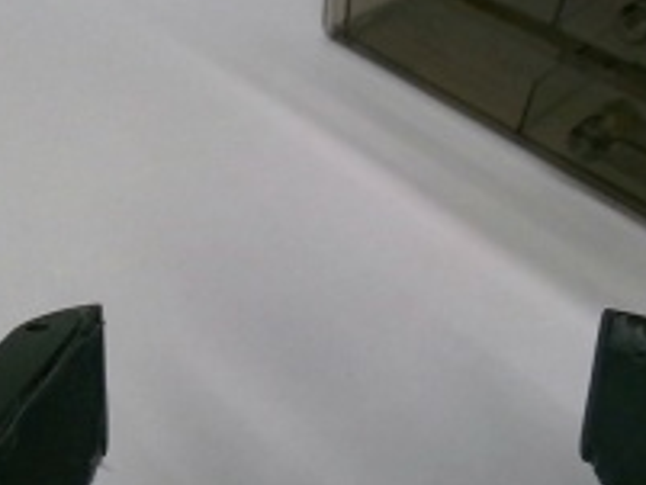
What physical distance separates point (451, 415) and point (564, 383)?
0.093ft

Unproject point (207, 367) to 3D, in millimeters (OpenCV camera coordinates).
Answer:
(-27, 30, 161)

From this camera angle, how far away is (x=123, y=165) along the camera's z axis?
0.207 metres

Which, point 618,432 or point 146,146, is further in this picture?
point 146,146

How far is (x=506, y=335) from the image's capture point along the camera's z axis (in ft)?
0.562

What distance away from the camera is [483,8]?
0.672 ft

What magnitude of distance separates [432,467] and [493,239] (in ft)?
0.229

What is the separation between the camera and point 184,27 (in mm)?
257

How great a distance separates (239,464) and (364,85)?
0.138 meters

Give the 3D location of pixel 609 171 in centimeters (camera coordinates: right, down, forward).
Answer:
(7.8, -1.9, 19.9)

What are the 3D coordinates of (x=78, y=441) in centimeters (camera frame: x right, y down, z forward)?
(-3.0, 2.5, 8.3)

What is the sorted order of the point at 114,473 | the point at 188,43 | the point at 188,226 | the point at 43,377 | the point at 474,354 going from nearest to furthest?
1. the point at 43,377
2. the point at 114,473
3. the point at 474,354
4. the point at 188,226
5. the point at 188,43

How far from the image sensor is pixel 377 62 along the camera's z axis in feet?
0.795

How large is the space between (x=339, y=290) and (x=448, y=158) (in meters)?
0.061

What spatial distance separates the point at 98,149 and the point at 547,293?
136mm

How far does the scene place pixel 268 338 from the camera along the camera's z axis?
16.8cm

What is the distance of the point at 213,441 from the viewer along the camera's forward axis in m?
0.149

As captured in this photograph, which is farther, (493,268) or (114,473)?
(493,268)

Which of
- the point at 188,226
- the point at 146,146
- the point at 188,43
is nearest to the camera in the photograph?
the point at 188,226

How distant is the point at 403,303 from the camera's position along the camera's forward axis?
17.6cm

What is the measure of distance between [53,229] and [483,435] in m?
0.124

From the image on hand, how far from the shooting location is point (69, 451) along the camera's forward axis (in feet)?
0.261

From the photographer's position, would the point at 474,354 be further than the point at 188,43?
No
